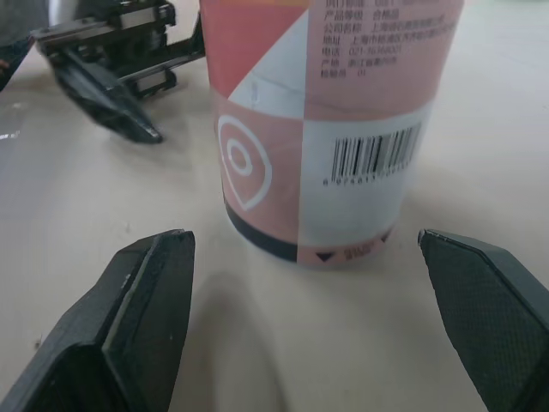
1. Which is closer: the spot at (477,365), the spot at (229,294)? Answer in JSON.
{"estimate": "spot at (477,365)"}
2. Tell me the distance from the camera to the spot at (16,120). [metres] A rough figure will do. Answer in JSON.
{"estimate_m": 0.20}
3. What's the depth of the spot at (104,122) in this frame? [metres] A rough figure will do. Answer in JSON.
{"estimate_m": 0.16}
4. I'm trying to tell which is farther from the camera, the spot at (219,207) or the spot at (237,279). Answer in JSON.
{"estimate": "spot at (219,207)"}
5. please estimate depth for the spot at (127,48)
[metres] A rough figure will do. Answer in JSON.
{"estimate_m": 0.19}
6. In three-dimensional space, how far apart are the spot at (16,120) and the spot at (219,207)? [metres] A rough figure will do. Answer in JSON.
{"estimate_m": 0.16}
